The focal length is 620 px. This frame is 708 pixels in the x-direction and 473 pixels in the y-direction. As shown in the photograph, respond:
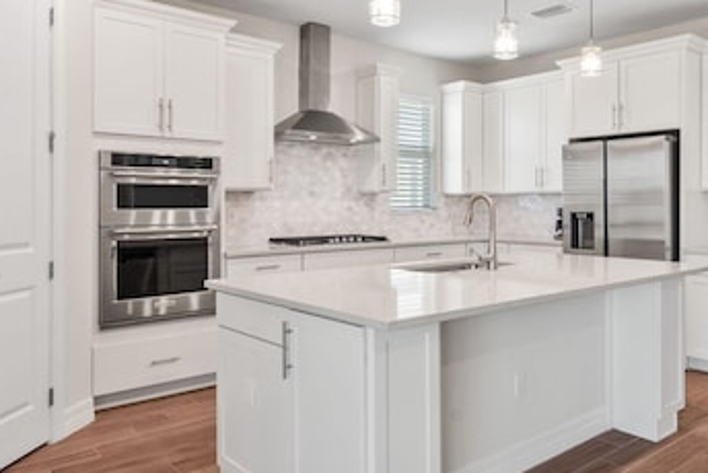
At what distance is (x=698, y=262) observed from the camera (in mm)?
4159

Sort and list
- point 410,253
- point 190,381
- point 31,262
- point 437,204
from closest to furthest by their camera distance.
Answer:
1. point 31,262
2. point 190,381
3. point 410,253
4. point 437,204

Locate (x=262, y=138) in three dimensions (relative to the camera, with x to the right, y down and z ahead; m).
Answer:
(-0.65, -0.72, 4.59)

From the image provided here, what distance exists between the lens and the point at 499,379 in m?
2.61

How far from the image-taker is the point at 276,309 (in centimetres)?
229

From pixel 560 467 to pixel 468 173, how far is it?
365 centimetres

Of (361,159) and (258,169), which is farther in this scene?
(361,159)

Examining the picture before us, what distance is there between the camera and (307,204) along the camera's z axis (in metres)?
5.31

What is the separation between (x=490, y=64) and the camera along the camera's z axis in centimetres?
651

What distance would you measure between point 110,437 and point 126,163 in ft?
4.96

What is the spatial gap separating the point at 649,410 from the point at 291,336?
1.96 metres

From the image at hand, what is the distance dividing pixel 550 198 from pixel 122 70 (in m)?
4.05

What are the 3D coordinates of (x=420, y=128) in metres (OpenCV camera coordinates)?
(0.69, -1.09, 6.12)

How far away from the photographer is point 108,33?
3716 mm

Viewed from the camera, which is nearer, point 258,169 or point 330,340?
point 330,340

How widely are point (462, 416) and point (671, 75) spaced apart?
324 cm

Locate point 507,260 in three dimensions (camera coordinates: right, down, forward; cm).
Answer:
(85, 13, 334)

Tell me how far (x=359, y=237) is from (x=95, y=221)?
7.32 feet

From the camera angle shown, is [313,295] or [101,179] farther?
[101,179]

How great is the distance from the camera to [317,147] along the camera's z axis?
5.35m

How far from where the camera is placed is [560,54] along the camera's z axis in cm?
585

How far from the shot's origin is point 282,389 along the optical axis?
7.44ft

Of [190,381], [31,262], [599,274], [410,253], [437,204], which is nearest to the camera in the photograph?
[599,274]
